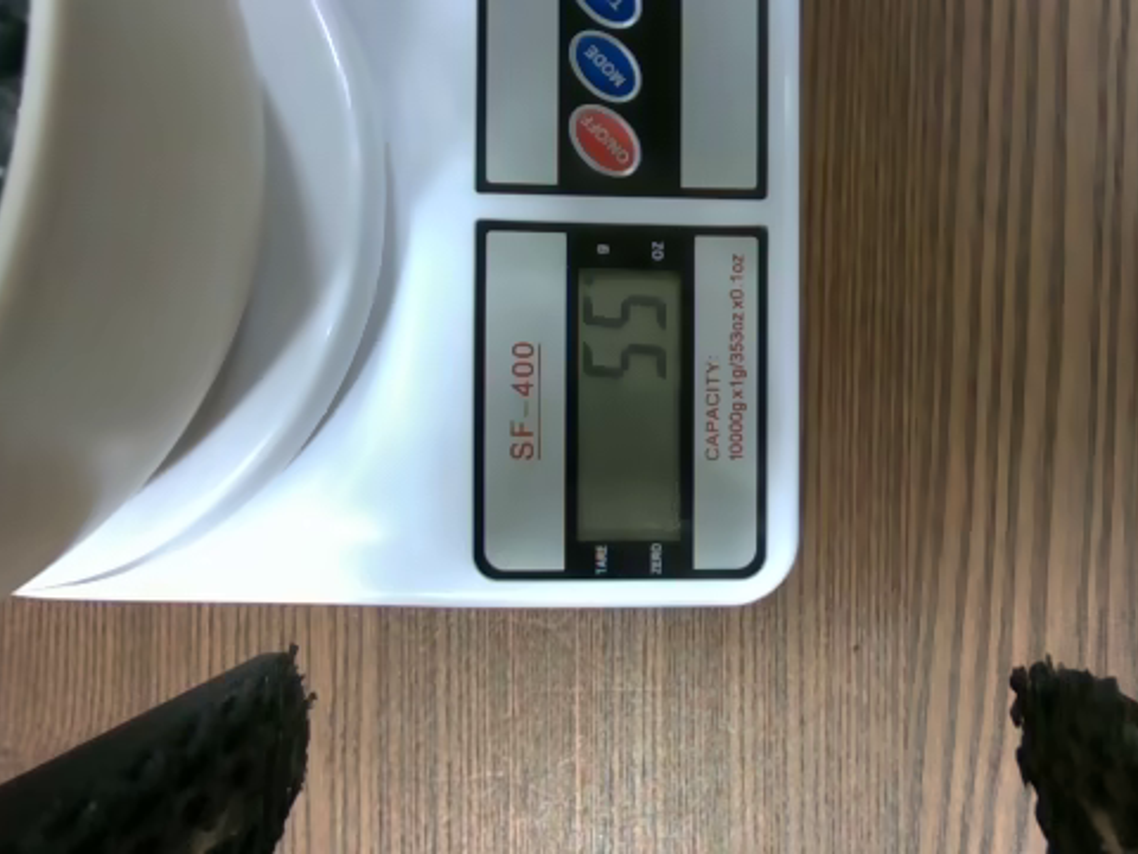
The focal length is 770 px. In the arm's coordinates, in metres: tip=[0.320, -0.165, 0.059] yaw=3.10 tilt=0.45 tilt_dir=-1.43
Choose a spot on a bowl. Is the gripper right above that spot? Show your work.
Bowl: pixel (86, 309)
Spot straight below the gripper: (702, 600)
Offset right in the image: about -0.058 m
Offset up in the image: about 0.045 m
Image right, in the arm's axes = (cos(yaw), sin(yaw)) = (cos(3.10), sin(3.10)) = (-0.999, 0.042)
Image up, in the arm's axes = (-sin(yaw), cos(yaw)) = (-0.042, -0.999)
Move = offset right * image right + offset up * image up = -0.058 * (-0.999, 0.042) + 0.045 * (-0.042, -0.999) = (0.056, -0.047) m
Goal = tip + move = (0.320, -0.165) + (0.056, -0.047) = (0.376, -0.212) m
Distance to move = sqrt(0.056^2 + (-0.047)^2) = 0.073 m
Lined up (within 0.02 m)? 0.073 >= 0.02, so no
